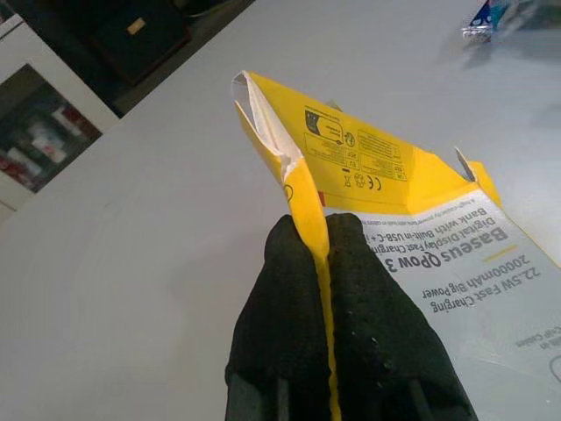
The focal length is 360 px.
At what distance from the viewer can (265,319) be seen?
65mm

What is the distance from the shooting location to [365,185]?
13.6 cm

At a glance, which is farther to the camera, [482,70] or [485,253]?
[482,70]

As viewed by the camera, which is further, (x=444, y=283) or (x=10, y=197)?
(x=10, y=197)

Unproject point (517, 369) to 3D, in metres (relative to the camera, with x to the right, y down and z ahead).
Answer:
(0.067, 0.045, 0.102)

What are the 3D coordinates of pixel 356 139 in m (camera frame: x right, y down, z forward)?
(0.028, -0.028, 0.137)

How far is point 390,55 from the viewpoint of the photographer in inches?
12.14

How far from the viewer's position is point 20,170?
0.915 meters

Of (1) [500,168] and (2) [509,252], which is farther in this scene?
(1) [500,168]

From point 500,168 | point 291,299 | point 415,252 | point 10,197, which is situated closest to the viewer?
point 291,299

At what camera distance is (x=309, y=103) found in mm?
122

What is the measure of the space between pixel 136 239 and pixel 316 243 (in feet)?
0.882

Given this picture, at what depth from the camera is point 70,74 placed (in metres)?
0.863

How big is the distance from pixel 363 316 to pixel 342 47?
35.4cm

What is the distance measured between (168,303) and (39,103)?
0.898 metres

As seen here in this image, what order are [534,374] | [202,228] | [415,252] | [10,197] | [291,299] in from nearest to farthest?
[291,299]
[534,374]
[415,252]
[202,228]
[10,197]

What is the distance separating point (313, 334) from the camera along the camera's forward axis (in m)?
0.060

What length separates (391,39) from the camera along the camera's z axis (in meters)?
0.325

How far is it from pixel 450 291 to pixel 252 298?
0.082 m

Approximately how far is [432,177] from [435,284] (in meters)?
0.057

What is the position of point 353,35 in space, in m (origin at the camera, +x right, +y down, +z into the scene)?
(0.071, -0.183, 0.366)

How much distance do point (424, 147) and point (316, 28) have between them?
26.7cm

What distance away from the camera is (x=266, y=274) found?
0.243ft
